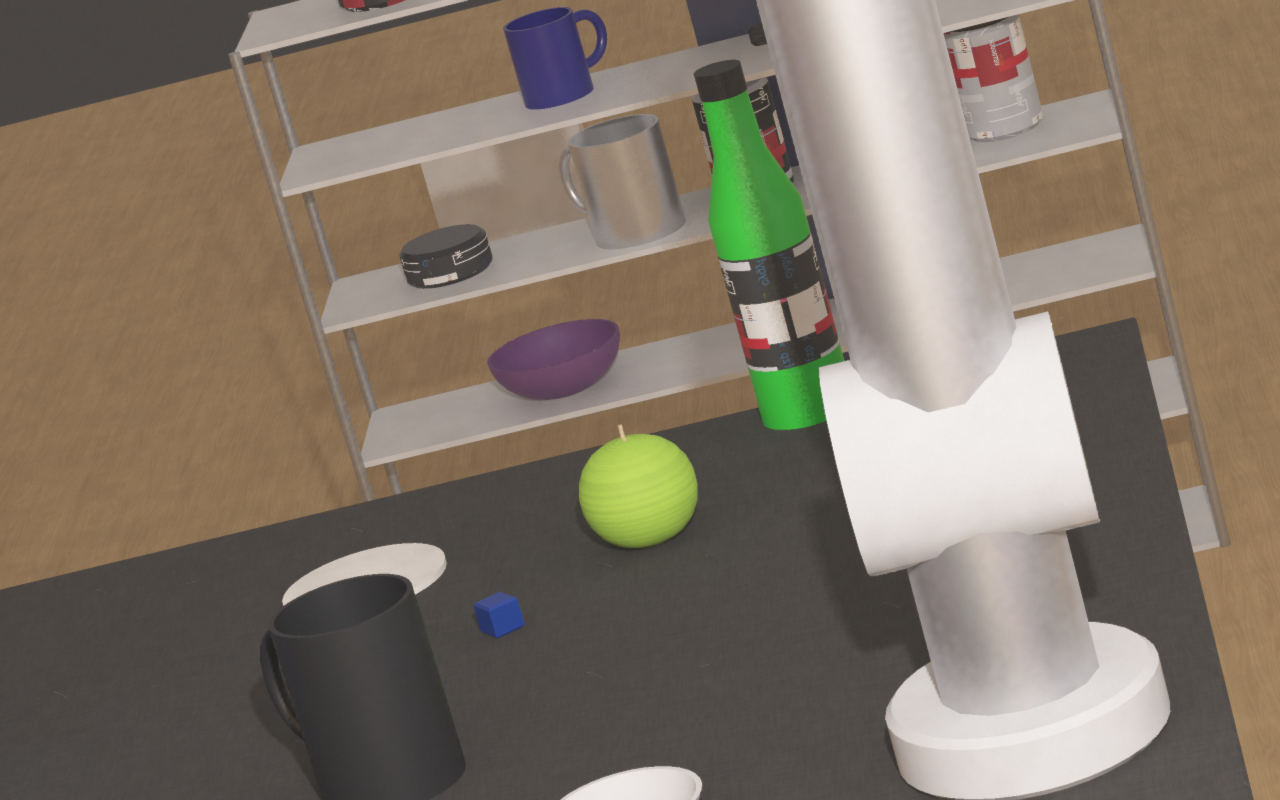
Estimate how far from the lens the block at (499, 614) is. 8 feet
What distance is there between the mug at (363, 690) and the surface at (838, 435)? 1 foot
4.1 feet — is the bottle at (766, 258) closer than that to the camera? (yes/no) no
